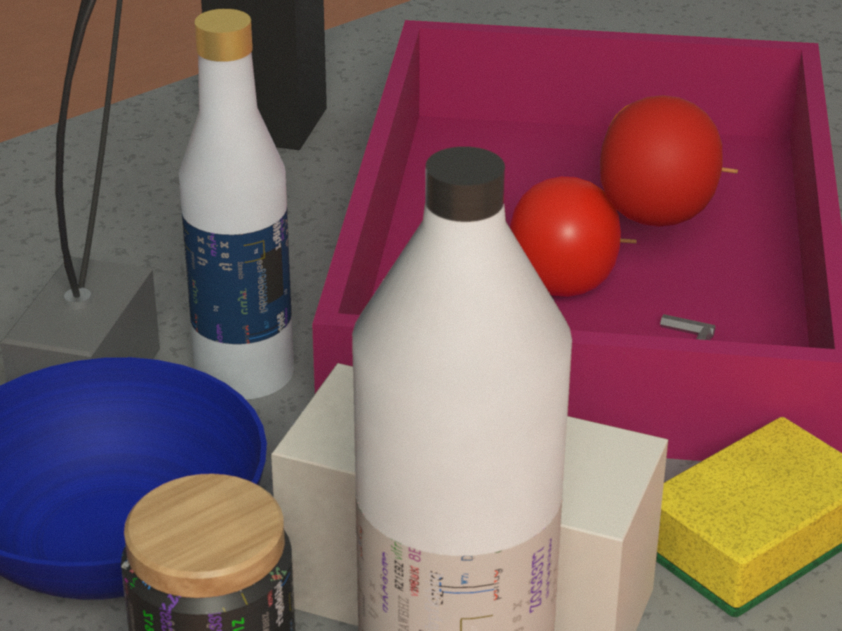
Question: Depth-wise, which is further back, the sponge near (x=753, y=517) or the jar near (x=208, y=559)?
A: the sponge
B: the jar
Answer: A

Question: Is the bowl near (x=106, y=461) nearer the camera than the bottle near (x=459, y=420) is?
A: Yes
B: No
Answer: B

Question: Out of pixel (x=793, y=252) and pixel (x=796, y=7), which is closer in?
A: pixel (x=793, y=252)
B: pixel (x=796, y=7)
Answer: A

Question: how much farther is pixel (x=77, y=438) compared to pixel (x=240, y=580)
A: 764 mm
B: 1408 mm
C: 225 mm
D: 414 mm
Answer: C

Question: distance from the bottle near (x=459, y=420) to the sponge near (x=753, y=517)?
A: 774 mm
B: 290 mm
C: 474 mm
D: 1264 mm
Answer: B

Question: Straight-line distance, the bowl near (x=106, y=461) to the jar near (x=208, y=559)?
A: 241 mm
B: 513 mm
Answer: A

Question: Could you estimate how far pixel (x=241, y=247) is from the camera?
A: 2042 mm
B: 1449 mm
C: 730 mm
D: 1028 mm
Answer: D

